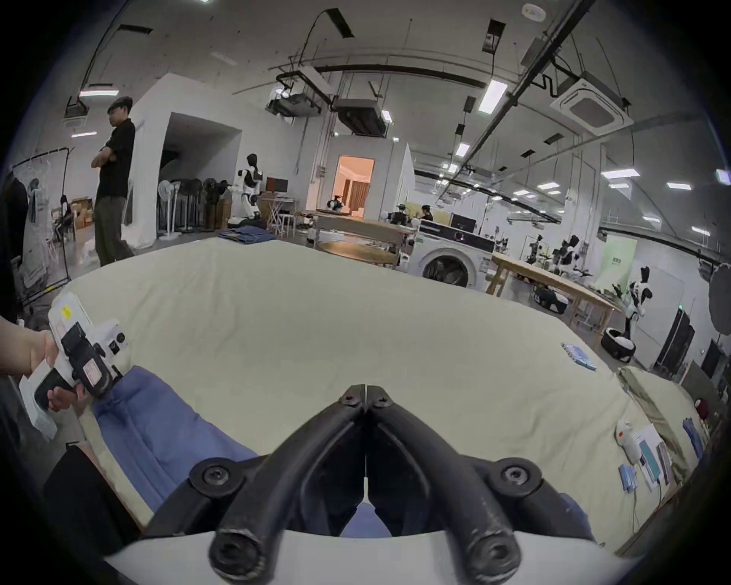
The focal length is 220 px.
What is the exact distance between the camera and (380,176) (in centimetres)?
572.8

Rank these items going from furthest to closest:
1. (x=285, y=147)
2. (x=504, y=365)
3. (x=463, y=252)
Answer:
(x=285, y=147) > (x=463, y=252) > (x=504, y=365)

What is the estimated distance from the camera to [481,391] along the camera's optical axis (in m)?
0.340

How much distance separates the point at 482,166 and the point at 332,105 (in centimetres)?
621.8

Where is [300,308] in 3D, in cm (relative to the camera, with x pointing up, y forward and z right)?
(-3.9, 50.5, -15.5)

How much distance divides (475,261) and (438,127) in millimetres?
8542

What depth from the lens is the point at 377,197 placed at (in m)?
5.977

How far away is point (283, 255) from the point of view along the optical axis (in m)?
0.894

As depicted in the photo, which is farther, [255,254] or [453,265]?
[453,265]

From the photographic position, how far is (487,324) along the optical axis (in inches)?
25.45

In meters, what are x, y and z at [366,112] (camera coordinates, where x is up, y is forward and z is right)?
(4.331, 4.037, 0.017)

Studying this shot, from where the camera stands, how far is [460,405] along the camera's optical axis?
0.304 metres

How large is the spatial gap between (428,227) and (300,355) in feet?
4.391

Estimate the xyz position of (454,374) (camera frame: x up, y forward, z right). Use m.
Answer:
(-0.159, 0.378, 0.172)

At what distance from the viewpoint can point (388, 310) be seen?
23.33 inches

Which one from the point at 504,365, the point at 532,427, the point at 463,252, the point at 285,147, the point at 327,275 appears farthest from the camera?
the point at 285,147

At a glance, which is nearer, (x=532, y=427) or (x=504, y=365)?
(x=532, y=427)

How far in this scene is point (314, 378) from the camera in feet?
1.019

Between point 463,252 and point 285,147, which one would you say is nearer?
point 463,252

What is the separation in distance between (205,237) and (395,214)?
3.395 m

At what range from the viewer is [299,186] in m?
5.551

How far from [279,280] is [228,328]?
0.966 feet

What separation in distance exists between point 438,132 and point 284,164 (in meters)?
6.132
